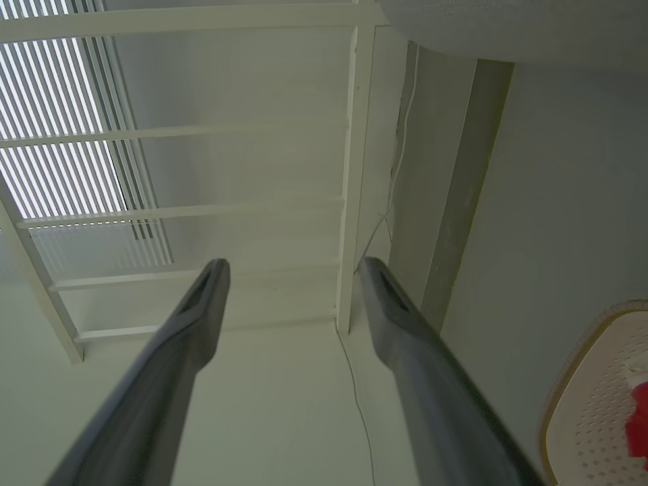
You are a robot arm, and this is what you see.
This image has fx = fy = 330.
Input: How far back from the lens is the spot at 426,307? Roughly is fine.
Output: ~86 cm
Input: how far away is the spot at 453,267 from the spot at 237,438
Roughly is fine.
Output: ~74 cm
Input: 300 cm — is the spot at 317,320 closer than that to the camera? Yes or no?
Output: yes
